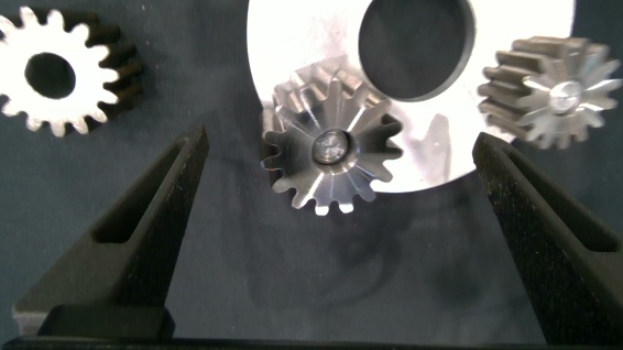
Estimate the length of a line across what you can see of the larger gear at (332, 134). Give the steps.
True size ≈ 5.0 cm
Opposite edges: (296, 206), (360, 79)
Size in the image = √((360 − 296)² + (206 − 79)²) = 142 px
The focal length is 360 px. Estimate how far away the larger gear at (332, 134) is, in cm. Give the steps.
Distance = focal length × true size ÷ size in the image = 360 × 5.0 ÷ 142 = 12.7 cm
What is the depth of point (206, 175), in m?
0.16
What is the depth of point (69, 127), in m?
0.12
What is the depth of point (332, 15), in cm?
14.2
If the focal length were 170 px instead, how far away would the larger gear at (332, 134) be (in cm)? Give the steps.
Distance = focal length × true size ÷ size in the image = 170 × 5.0 ÷ 142 = 6.0 cm
